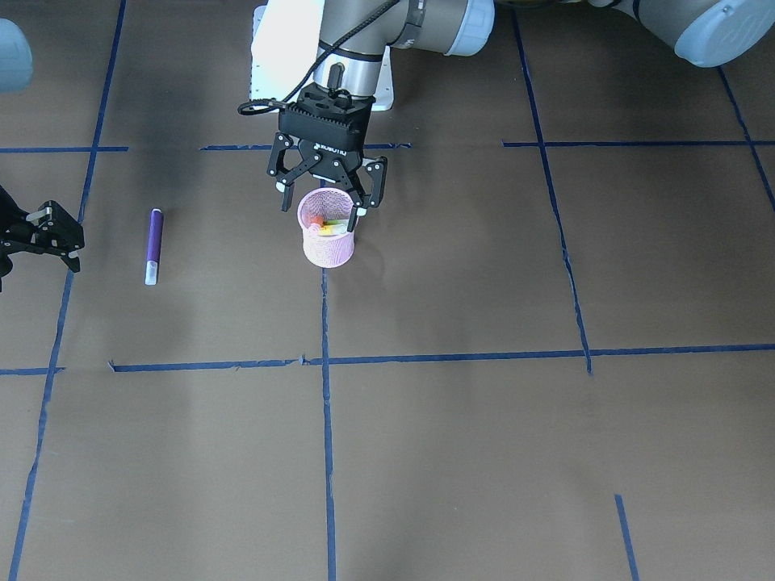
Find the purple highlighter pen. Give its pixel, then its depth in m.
(154, 253), 0.882 m
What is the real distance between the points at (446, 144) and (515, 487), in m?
0.59
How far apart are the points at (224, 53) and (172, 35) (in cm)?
11.0
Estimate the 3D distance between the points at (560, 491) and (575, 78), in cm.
77.8
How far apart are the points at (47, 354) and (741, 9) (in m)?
1.03
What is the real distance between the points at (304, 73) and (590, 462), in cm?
82.2
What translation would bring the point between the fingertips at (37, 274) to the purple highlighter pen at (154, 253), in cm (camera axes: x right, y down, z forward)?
6.0, -4.1, 21.5
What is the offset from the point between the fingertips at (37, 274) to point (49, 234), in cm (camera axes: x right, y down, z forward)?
3.7, -4.4, -4.1
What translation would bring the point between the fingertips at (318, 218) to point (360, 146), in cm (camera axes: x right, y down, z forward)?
5.7, -7.7, -7.3
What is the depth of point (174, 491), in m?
0.75
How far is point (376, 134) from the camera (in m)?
1.01
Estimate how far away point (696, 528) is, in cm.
76.0
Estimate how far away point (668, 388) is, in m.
0.84
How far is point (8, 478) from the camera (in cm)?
75.1
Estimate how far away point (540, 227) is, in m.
0.96
